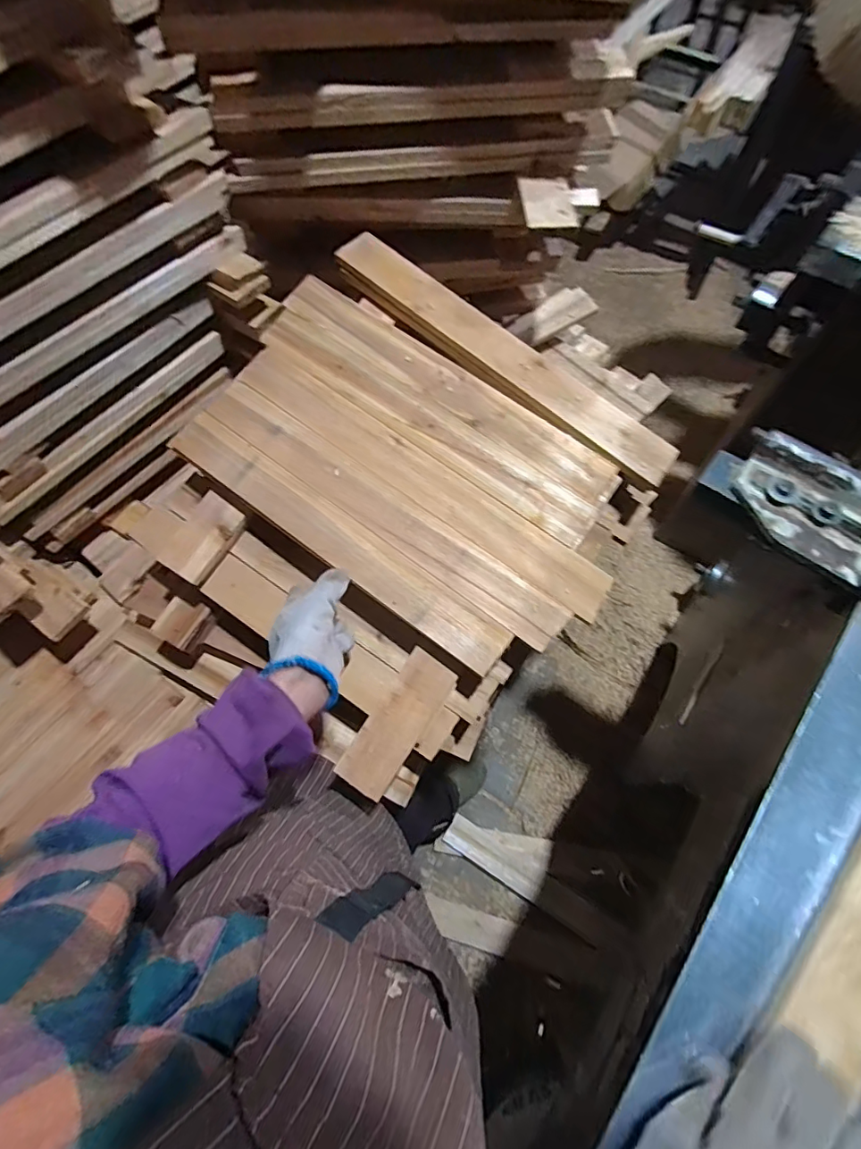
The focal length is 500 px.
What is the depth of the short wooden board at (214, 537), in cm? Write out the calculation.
Edge pixels: (229, 504), (176, 573)
Physical span: about 11.1 cm
Span in pixels = sqrt((229 - 176)^2 + (573 - 504)^2) = 87 px
Distance from the camera = focal length * physical span / span in pixels = 500 * 11.1 / 87 = 63.8 cm
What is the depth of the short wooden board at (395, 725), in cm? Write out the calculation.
Edge pixels: (440, 662), (353, 790)
Physical span: about 17.7 cm
Span in pixels = sqrt((440 - 353)^2 + (790 - 662)^2) = 155 px
Distance from the camera = focal length * physical span / span in pixels = 500 * 17.7 / 155 = 57.1 cm
